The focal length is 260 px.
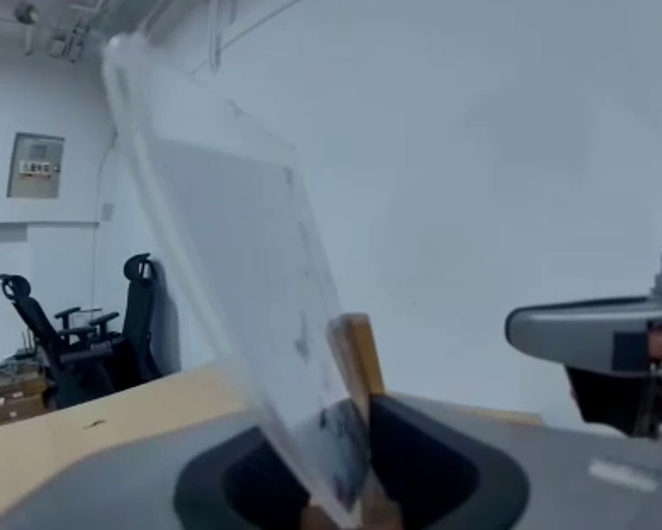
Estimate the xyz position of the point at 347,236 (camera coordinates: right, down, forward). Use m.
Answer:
(0.044, -0.076, 0.689)

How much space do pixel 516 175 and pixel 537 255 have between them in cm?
17.6

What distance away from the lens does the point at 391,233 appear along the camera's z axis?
62.5 cm

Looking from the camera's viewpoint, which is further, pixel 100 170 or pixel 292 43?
pixel 100 170

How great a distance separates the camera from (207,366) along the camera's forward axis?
0.794m

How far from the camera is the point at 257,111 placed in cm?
85.3

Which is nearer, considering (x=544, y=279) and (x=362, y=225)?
(x=544, y=279)

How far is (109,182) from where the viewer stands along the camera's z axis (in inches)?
72.77

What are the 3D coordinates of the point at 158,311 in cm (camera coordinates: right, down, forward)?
(-103.3, 27.6, 135.8)

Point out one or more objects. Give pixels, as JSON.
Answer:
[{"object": "clear panel", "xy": [224, 242]}]

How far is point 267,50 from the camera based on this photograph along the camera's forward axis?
819 millimetres

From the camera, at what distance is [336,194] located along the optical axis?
699 millimetres

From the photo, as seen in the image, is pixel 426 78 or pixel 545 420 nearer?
pixel 545 420

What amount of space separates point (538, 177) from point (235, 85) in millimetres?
1119

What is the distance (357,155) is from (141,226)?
4.972 ft

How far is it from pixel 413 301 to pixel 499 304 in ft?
0.650

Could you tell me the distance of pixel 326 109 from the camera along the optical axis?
2.305 ft

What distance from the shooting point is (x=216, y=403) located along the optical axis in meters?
0.574
